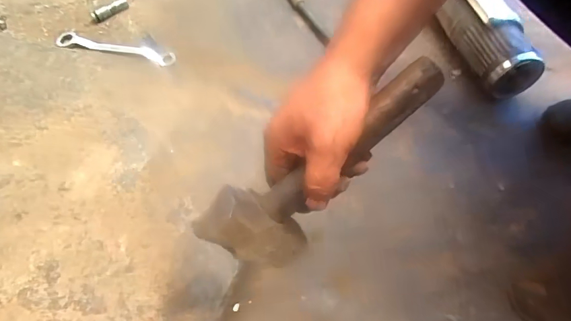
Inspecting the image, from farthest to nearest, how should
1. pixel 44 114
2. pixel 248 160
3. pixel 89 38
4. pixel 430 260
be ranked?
pixel 89 38 > pixel 44 114 > pixel 248 160 > pixel 430 260

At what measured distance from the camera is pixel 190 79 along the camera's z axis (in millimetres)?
702

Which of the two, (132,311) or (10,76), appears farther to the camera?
(10,76)

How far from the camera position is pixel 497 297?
0.52 meters

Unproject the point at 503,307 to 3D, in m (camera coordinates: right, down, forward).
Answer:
(0.275, 0.186, 0.514)

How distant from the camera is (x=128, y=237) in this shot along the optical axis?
1.784 feet

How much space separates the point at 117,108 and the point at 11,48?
29.2 cm

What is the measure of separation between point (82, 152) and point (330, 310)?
0.43 meters

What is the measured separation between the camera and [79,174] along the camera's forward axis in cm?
60.4

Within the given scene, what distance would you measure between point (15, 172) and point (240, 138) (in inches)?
13.38

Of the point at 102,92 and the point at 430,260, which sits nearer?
the point at 430,260

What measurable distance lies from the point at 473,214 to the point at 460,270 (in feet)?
0.30

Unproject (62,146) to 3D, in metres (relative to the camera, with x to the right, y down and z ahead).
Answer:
(-0.348, -0.022, 0.633)

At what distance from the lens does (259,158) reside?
60.8 cm

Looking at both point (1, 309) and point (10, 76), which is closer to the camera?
point (1, 309)

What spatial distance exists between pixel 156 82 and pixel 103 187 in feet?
0.68

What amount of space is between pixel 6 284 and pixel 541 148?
0.78 metres

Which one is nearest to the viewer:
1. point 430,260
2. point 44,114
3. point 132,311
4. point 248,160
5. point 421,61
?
point 421,61

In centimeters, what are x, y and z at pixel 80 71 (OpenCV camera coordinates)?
(-36.2, -15.6, 71.7)

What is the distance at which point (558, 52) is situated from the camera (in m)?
0.71

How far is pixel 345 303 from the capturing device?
0.53m

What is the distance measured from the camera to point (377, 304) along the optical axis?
1.743ft

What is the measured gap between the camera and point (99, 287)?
1.682 feet
